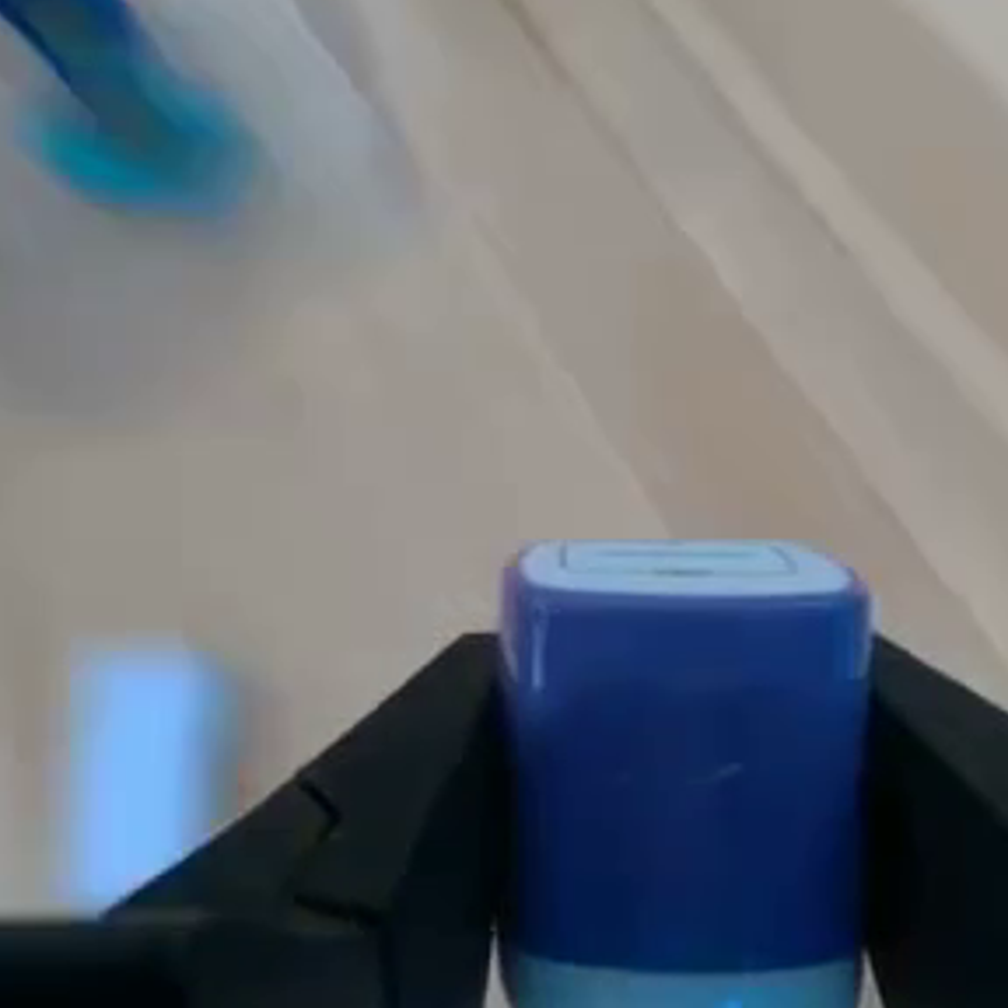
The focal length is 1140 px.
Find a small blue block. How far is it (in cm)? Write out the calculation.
Location: (687, 757)
Edge pixels: (512, 832), (862, 832)
Span in the image = 862 - 512 = 350 px
Actual span ~ 2.7 cm
Depth = focal length * actual span / span in the image = 1140 * 2.7 / 350 = 8.8 cm
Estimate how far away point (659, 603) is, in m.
0.084
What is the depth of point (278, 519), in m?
0.315
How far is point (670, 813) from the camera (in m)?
0.083
